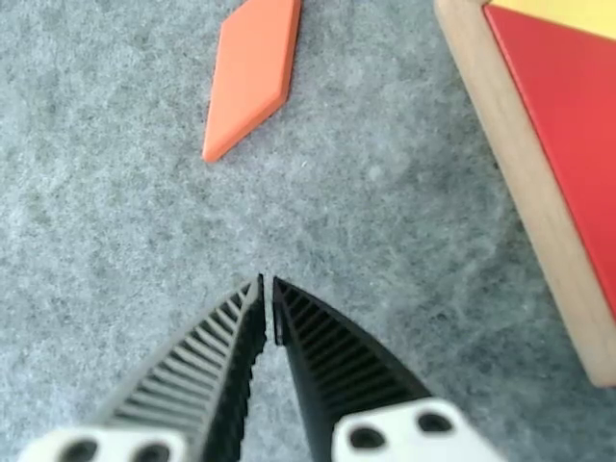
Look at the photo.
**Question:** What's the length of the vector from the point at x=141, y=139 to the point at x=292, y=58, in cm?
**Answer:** A straight line from the point at x=141, y=139 to the point at x=292, y=58 would be 6.4 centimetres long.

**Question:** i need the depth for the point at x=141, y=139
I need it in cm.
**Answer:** Looking through the camera, the point at x=141, y=139 is about 16.3 centimetres away.

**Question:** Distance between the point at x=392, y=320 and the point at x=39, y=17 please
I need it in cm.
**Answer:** The actual distance between the point at x=392, y=320 and the point at x=39, y=17 is close to 18.5 centimetres.

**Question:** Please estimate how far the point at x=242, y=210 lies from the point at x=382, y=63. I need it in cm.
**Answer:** The direct distance between the point at x=242, y=210 and the point at x=382, y=63 works out to 6.7 centimetres.

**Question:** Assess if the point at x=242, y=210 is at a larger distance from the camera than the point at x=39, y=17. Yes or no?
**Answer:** No

